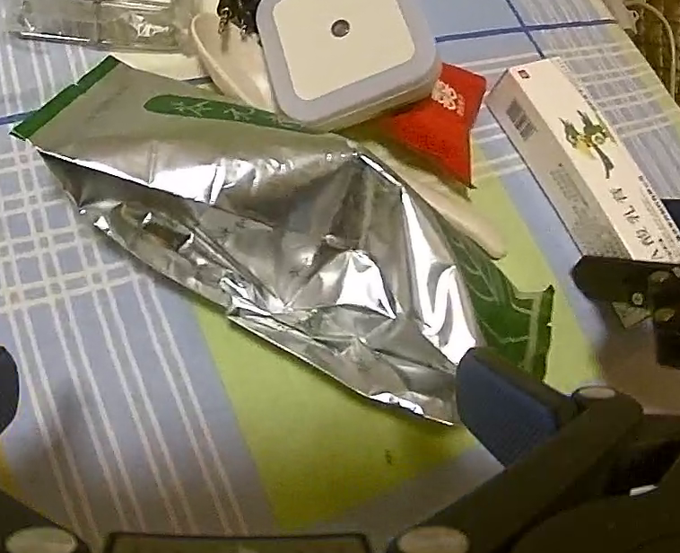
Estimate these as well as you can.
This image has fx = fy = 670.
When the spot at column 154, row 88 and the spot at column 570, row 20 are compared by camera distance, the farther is the spot at column 570, row 20.
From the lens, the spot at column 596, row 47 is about 0.36 m away.
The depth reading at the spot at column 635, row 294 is 0.25 m.
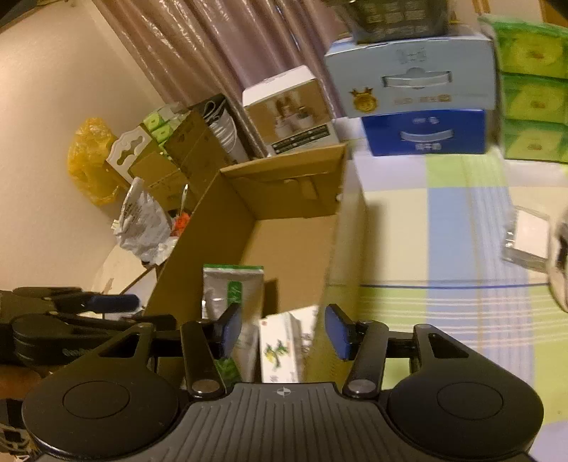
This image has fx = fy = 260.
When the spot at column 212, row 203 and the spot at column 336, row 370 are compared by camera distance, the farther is the spot at column 212, row 203.
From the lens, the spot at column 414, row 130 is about 0.40 m away.
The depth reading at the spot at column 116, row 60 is 1.22 m.
